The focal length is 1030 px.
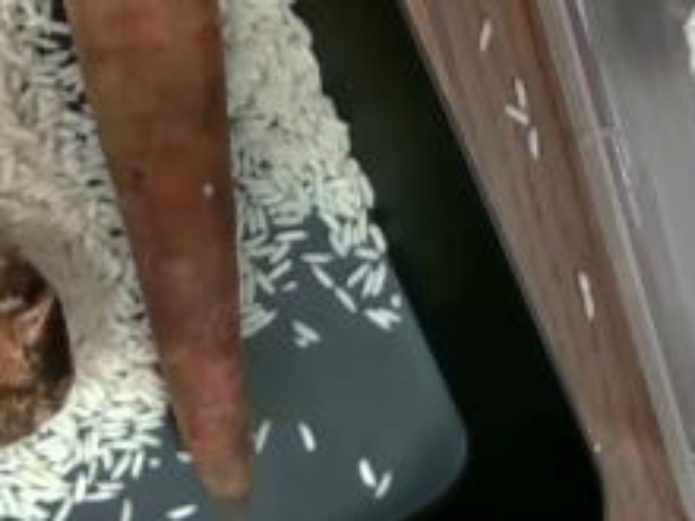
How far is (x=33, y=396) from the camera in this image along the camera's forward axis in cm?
18.3

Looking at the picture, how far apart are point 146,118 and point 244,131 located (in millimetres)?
32

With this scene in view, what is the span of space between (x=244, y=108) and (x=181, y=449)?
0.236 feet

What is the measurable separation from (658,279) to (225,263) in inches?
4.23

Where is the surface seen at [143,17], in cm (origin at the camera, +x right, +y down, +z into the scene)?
(-3.5, -4.1, 17.0)

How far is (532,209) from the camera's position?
0.762 ft

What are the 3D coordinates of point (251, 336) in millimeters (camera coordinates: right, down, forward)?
(-21, 16, 215)

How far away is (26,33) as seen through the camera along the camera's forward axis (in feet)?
0.607

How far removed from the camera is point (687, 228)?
0.242m

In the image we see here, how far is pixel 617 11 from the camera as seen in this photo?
0.222 m

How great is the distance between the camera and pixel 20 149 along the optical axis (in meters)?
0.189

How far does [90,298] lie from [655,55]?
5.14 inches

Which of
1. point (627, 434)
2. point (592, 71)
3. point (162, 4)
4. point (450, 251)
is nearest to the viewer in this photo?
point (162, 4)

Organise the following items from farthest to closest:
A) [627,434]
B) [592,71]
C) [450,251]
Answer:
[627,434]
[592,71]
[450,251]

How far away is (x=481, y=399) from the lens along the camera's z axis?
22.6 cm

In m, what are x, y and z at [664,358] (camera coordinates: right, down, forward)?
(0.073, 0.023, 0.248)

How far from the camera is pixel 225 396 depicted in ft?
0.652

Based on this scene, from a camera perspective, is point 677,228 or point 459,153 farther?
point 677,228

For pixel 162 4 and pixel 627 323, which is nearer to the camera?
pixel 162 4

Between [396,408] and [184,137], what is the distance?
8.4 cm

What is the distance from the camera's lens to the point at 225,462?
0.204 m

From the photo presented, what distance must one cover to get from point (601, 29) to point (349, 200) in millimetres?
66

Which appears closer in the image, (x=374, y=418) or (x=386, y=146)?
(x=386, y=146)
